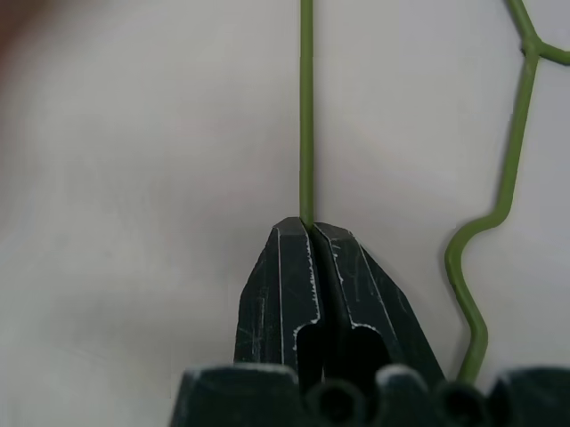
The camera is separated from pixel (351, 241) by 76 mm.
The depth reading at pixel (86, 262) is 98 mm.
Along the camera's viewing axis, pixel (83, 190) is 103 mm out.
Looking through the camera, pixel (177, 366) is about 92 mm away.
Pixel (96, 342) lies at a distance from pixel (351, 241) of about 71 mm.
